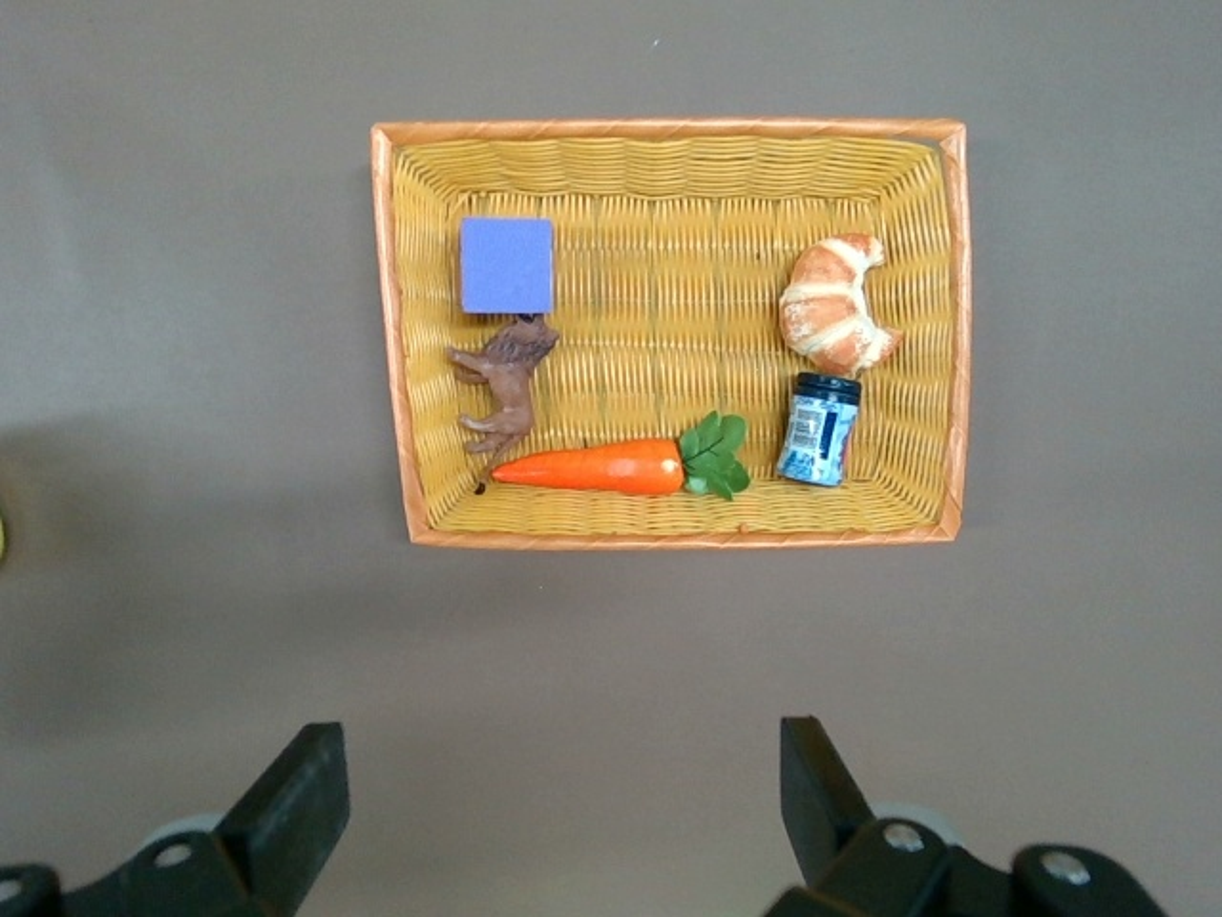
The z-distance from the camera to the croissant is 51.4cm.
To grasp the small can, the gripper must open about 4.1cm.
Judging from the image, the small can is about 7.8cm long.
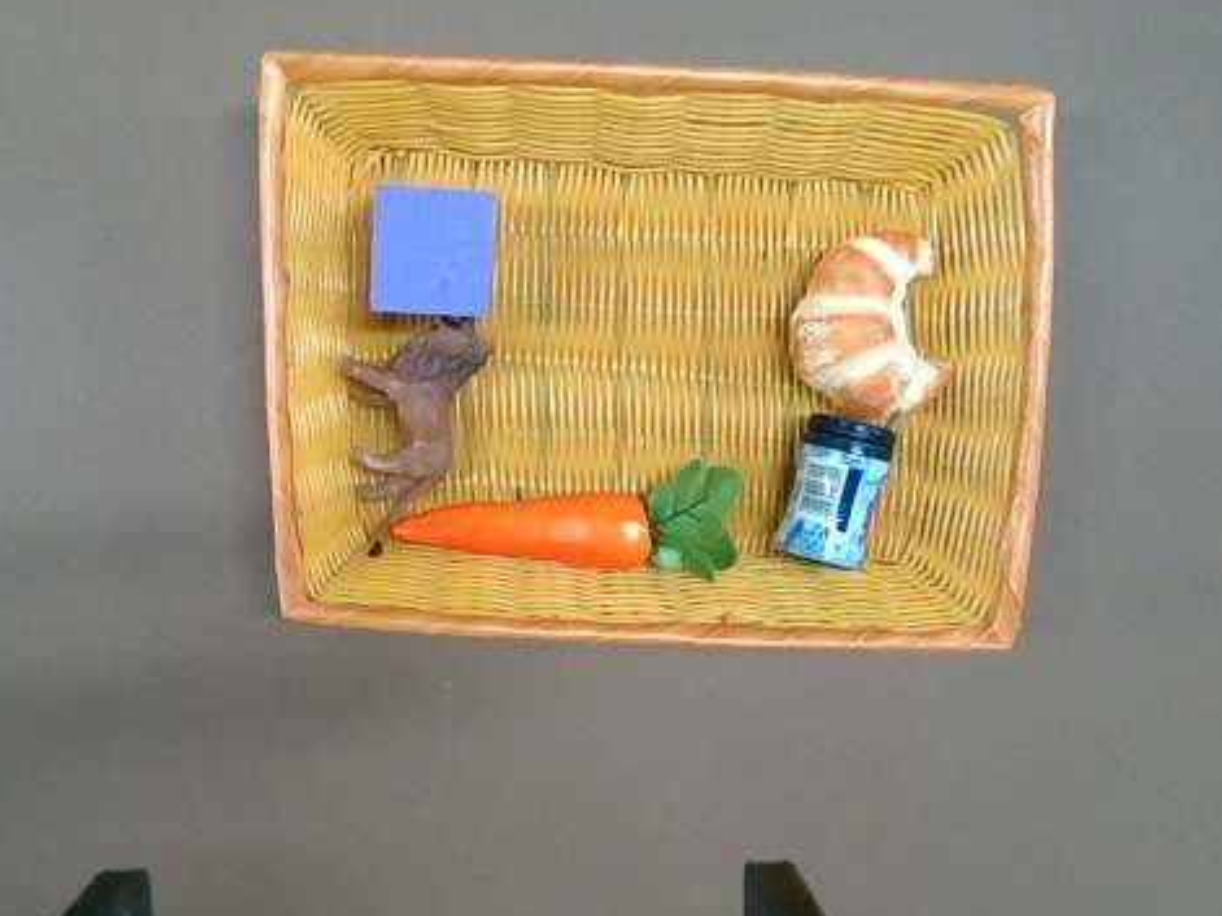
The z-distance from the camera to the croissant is 52.1cm.
